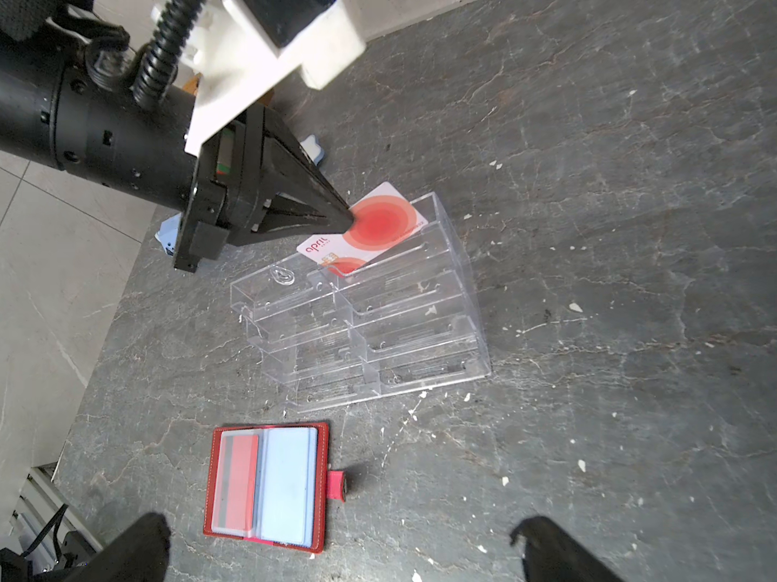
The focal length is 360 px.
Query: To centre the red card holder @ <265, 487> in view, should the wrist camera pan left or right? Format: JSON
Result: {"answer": "left"}
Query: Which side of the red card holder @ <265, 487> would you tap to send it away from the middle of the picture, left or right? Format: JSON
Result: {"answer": "right"}
